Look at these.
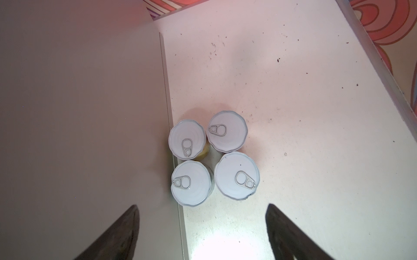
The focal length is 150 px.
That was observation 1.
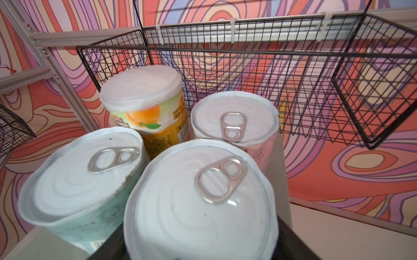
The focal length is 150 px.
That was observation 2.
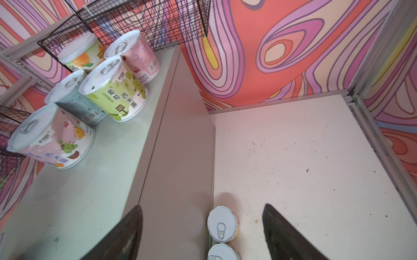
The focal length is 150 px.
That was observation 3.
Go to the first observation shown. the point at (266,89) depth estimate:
33.4 cm
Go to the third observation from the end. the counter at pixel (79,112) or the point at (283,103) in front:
The counter at pixel (79,112)
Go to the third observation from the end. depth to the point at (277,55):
34.8 cm
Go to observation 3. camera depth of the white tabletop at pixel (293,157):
45.1 cm
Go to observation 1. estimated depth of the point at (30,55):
11.3 cm
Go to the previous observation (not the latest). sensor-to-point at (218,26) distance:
26.1 cm
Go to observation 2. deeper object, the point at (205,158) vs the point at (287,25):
The point at (287,25)
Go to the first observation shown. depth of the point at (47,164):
11.0 cm
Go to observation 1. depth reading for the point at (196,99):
36.7 cm
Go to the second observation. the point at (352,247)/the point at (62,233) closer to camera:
The point at (62,233)
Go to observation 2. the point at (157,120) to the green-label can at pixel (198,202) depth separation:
5.5 cm
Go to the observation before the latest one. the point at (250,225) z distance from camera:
6.5 cm
